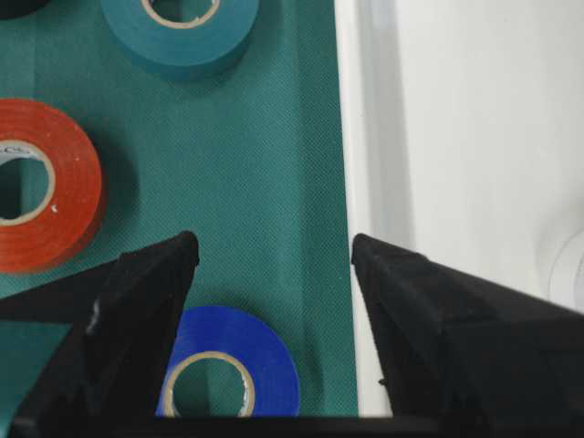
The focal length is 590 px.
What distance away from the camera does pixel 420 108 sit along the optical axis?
0.966 feet

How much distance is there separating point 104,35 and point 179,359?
0.512 feet

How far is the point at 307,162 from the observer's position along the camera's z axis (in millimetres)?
283

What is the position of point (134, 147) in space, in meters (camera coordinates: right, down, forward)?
(-0.071, -0.037, 0.274)

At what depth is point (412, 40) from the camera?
11.78 inches

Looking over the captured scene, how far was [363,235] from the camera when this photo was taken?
0.152 meters

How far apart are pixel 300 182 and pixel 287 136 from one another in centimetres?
2.3

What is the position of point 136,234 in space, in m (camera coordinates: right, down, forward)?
(-0.069, 0.003, 0.268)

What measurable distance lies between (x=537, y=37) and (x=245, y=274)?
0.641 ft

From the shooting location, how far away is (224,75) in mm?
286

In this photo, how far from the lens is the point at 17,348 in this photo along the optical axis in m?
0.080

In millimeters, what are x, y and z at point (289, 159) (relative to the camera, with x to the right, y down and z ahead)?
(1, -33, 283)

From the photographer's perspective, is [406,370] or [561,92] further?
[561,92]

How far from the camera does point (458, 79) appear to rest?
11.79 inches

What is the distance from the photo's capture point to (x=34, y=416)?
7.7 cm

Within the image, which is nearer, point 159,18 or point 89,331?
point 89,331

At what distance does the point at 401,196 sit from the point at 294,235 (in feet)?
0.183

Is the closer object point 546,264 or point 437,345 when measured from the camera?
point 437,345

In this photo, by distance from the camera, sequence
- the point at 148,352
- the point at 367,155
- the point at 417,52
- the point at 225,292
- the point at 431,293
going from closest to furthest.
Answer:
the point at 431,293 → the point at 148,352 → the point at 367,155 → the point at 225,292 → the point at 417,52

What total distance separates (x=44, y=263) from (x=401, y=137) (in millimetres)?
173

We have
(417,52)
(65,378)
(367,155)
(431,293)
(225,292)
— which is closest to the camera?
(65,378)

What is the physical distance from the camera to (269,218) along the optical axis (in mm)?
277
